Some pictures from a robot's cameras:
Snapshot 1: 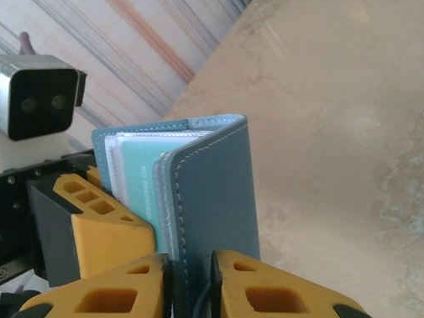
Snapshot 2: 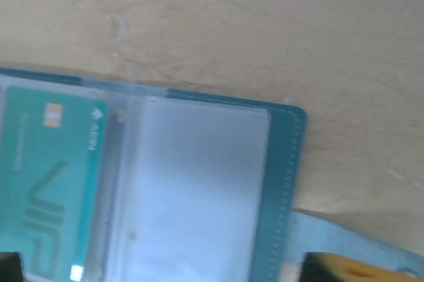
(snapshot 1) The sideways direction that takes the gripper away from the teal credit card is right.
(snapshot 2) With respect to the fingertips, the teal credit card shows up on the left side of the frame.
